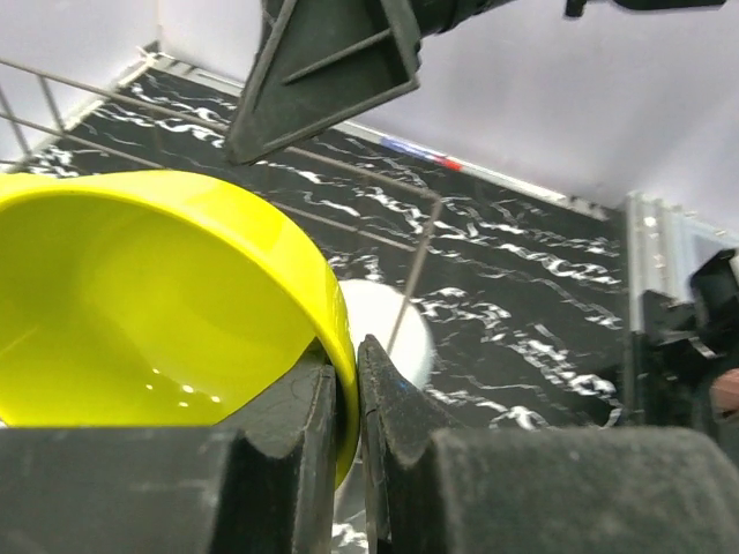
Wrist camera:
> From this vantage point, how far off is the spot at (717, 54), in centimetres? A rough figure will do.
About 58 centimetres.
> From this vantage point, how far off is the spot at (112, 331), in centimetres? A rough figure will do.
About 16 centimetres.
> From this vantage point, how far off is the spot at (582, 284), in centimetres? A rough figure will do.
About 61 centimetres.
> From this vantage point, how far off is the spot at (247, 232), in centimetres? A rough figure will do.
About 11 centimetres.
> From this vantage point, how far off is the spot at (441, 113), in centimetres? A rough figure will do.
About 72 centimetres.
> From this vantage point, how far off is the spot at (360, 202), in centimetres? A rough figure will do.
About 62 centimetres.
